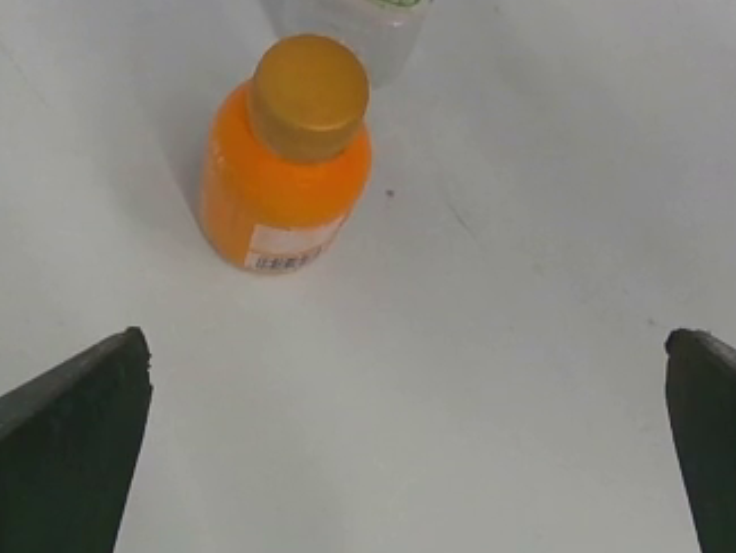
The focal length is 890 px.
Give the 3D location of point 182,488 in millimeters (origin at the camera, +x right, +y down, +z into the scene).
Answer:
(-74, 85, 364)

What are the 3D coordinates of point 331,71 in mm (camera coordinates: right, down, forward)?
(-12, -71, 306)

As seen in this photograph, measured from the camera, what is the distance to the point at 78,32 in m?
0.420

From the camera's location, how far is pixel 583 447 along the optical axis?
1.343 feet

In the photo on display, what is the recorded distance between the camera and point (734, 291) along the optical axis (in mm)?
457

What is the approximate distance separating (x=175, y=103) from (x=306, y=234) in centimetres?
11.3

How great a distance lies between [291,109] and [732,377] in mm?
208

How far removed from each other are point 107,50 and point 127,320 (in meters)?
0.133

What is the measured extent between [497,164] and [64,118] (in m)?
0.208

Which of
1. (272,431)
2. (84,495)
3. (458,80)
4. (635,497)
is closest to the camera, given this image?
(84,495)

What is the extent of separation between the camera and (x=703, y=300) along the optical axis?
1.480 feet

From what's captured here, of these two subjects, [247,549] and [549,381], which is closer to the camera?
[247,549]

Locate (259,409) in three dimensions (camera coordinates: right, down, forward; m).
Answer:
(-0.046, 0.056, 0.381)

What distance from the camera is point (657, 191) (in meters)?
0.466

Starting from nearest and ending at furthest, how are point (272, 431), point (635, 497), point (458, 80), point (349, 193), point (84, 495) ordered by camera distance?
1. point (84, 495)
2. point (349, 193)
3. point (272, 431)
4. point (635, 497)
5. point (458, 80)

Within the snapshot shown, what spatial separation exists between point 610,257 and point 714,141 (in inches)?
4.18

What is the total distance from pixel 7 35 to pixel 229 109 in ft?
0.493

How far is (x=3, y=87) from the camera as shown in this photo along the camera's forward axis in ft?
1.322

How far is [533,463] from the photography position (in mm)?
401

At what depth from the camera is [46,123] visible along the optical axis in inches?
15.82

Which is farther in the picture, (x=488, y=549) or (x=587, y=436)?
(x=587, y=436)

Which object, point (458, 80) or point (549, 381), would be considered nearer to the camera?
point (549, 381)

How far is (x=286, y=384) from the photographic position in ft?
1.273
